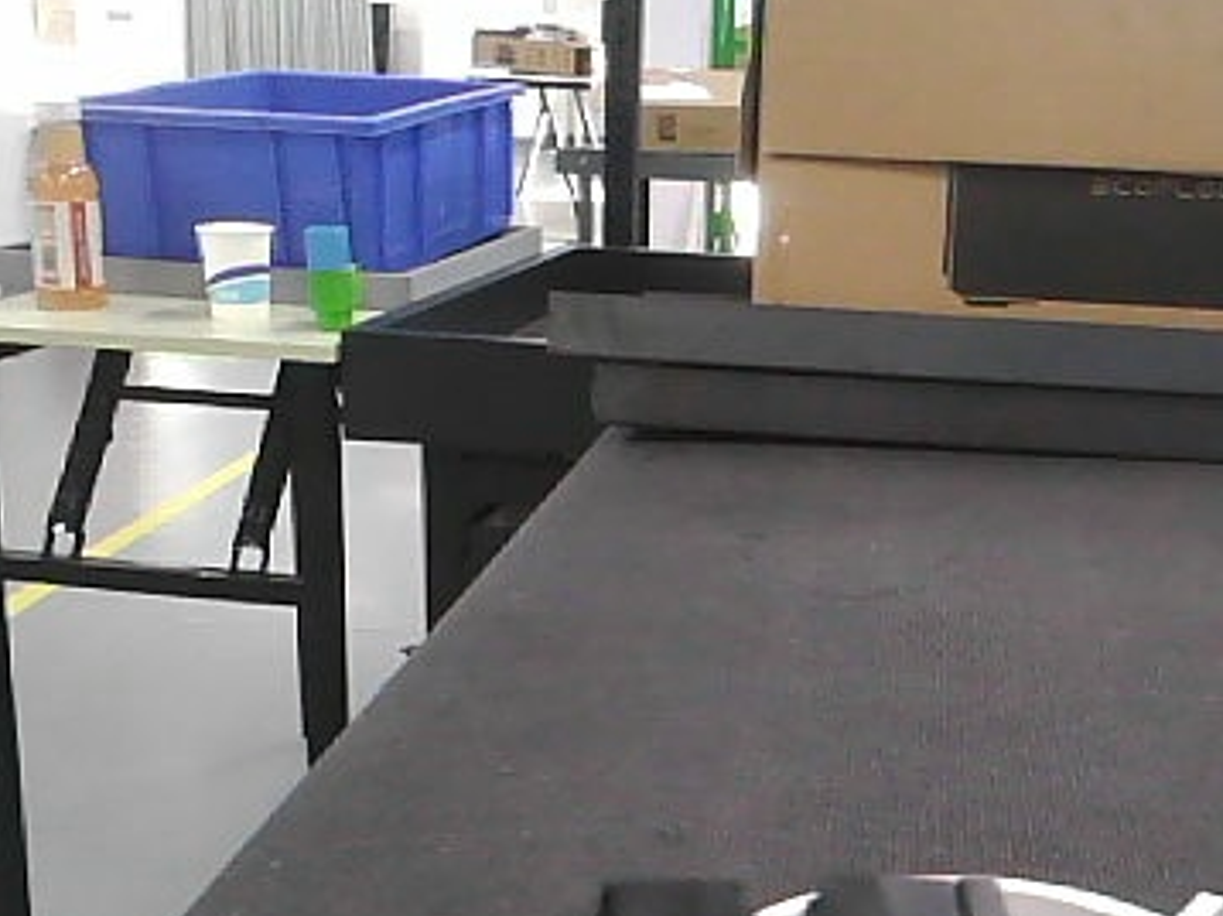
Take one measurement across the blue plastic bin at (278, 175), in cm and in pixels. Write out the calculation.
Physical span ≈ 48.6 cm
Edges: (102, 190), (514, 157)
Apparent span = √((514 − 102)² + (190 − 157)²) = 413 px
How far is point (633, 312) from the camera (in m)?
1.039
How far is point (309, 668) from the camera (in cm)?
177.6
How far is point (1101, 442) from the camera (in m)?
1.019
